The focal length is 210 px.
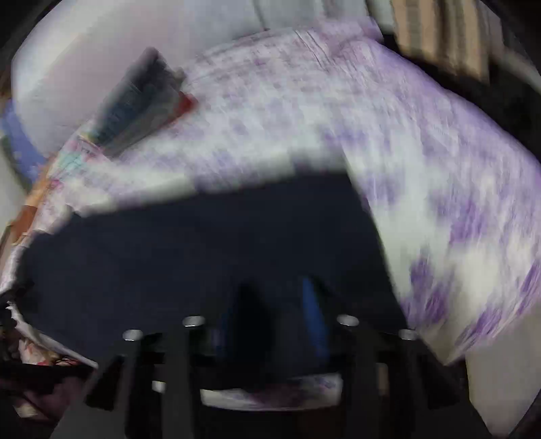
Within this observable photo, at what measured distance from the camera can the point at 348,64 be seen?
1.579 ft

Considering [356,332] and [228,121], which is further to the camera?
[228,121]

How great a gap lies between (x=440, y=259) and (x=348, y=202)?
0.287 feet

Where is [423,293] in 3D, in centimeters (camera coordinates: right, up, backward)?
(10.0, -4.2, -10.6)

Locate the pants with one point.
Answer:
[203, 257]

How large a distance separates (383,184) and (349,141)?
0.085 metres

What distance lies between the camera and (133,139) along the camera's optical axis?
14.95 inches

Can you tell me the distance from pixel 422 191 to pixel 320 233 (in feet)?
0.357

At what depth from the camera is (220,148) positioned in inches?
11.04

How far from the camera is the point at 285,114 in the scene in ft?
1.009

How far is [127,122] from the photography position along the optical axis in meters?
0.335

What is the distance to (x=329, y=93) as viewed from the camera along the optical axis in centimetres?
34.6

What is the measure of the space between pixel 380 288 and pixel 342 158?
5.64 inches

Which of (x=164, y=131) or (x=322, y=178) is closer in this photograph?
(x=322, y=178)

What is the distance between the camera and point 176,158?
0.299m

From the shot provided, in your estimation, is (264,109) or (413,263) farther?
(264,109)

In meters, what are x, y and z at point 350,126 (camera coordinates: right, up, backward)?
(0.108, 0.143, -0.247)

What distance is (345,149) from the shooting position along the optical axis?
21.3 centimetres
